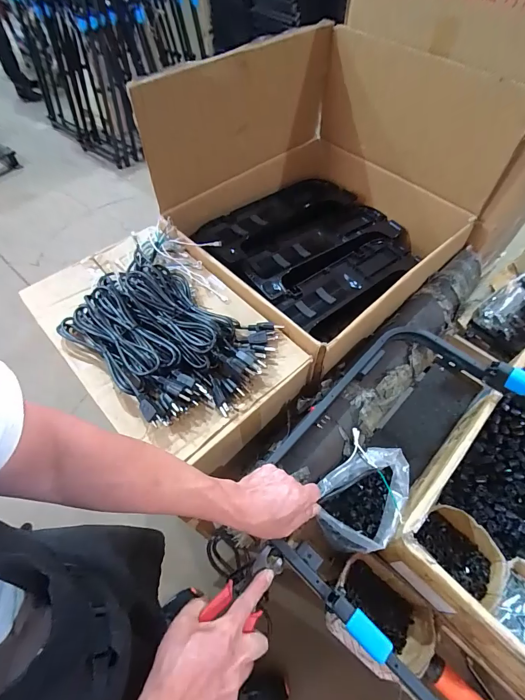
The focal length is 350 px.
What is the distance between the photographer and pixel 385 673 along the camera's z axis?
56.8cm

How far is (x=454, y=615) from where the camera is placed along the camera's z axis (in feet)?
1.875

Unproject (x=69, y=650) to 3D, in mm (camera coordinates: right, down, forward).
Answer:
(-163, 253, 291)

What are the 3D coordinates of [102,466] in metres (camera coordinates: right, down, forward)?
(-0.180, 0.131, 0.390)

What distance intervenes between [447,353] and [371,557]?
1.382 feet

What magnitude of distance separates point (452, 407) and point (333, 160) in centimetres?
76.4

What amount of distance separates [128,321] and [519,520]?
0.866 meters

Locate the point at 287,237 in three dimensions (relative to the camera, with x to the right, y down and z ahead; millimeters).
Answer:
(68, -312, 962)

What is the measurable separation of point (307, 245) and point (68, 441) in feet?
2.545

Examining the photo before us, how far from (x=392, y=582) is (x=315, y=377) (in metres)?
0.408

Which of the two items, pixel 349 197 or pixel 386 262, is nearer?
pixel 386 262

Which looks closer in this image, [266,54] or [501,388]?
[501,388]

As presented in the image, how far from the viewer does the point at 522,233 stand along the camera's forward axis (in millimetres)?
2216

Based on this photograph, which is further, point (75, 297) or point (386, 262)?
point (386, 262)

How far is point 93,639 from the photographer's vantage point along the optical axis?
0.339 m

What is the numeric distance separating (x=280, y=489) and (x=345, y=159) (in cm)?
95.2

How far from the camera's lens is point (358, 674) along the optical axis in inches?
40.98

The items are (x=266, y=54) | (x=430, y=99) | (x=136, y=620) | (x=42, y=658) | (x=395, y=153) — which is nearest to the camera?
(x=42, y=658)

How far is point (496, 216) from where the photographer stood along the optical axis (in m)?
0.836

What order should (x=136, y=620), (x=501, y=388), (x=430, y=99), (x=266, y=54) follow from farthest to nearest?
(x=430, y=99) → (x=266, y=54) → (x=501, y=388) → (x=136, y=620)

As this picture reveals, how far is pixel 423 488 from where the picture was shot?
609 millimetres

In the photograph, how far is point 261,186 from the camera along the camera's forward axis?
1063 mm

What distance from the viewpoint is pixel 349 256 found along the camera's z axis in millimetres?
945
